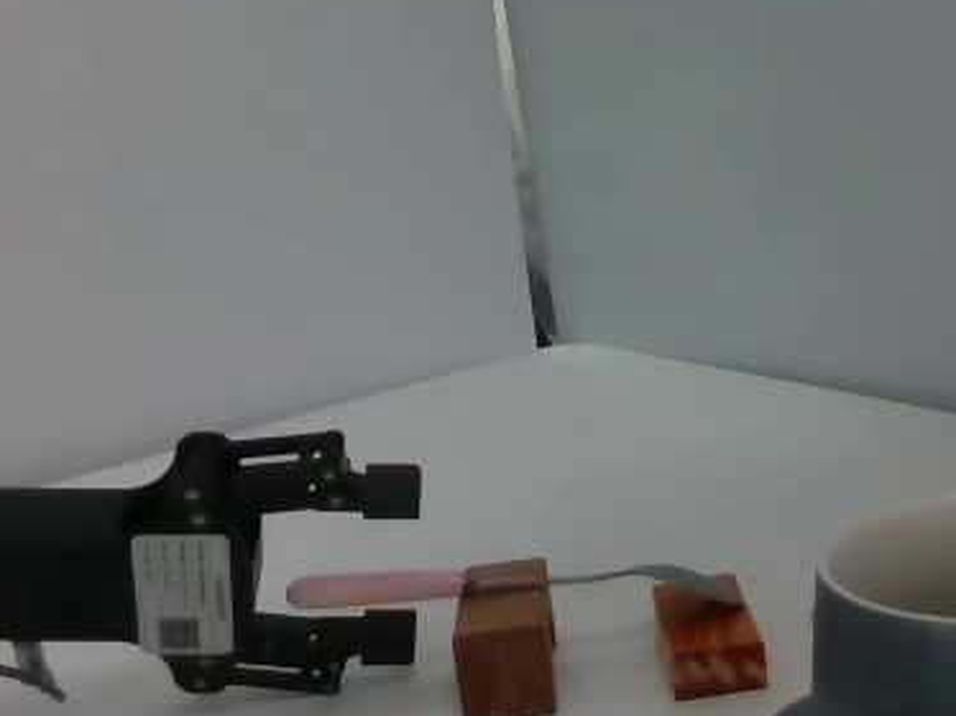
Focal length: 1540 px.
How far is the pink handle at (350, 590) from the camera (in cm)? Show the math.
Actual size ≈ 6.3 cm
Edge pixels: (287, 594), (460, 584)
Apparent size = √((460 - 287)² + (594 - 584)²) = 173 px
Distance from the camera = focal length · actual size / apparent size = 1540 · 6.3 / 173 = 56.1 cm
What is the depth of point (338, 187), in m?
0.97
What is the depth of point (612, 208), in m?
0.98
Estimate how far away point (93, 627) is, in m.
0.48
